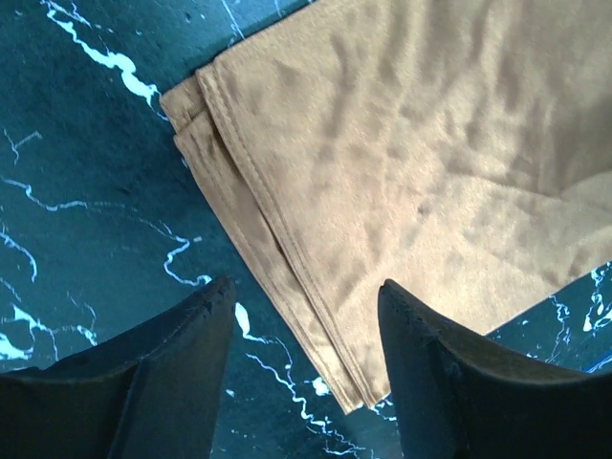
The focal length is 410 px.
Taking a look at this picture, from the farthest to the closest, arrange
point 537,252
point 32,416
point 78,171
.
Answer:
point 537,252
point 78,171
point 32,416

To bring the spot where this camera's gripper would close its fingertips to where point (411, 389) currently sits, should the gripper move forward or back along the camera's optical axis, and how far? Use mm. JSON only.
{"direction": "back", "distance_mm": 47}

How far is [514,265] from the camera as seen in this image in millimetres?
279

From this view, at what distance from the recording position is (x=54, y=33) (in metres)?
0.128

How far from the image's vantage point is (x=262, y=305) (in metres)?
0.219

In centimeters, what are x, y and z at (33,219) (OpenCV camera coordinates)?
(-10.2, -0.4, 15.4)

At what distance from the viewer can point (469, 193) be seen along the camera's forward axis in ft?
0.755

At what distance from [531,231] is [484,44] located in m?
0.138

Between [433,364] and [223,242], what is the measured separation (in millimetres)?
125

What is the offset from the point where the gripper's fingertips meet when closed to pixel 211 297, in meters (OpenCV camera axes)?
(-0.026, 0.000, -0.031)

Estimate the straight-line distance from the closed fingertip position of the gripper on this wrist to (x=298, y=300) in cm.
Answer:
7.9

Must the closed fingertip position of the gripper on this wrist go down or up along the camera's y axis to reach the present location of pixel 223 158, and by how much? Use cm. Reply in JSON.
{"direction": "up", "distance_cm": 4.7}

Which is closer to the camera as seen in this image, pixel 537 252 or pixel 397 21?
pixel 397 21

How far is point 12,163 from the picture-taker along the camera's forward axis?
0.467 feet

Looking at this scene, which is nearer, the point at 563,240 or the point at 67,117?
the point at 67,117

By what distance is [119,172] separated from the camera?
15.7 cm

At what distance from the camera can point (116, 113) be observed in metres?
0.146

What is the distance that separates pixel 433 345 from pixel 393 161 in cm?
12.8

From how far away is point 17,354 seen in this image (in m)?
0.181

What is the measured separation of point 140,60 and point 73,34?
0.020 metres

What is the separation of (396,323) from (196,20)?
118 millimetres

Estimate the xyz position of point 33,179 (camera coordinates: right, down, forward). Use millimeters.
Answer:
(-97, -18, 147)

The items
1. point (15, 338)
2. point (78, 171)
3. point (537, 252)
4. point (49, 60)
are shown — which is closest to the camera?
point (49, 60)

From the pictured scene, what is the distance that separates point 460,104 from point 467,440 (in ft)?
0.547

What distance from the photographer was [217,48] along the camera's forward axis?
147mm

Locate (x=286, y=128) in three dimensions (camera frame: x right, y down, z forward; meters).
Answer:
(-0.008, -0.041, 0.167)

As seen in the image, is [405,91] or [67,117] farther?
[405,91]
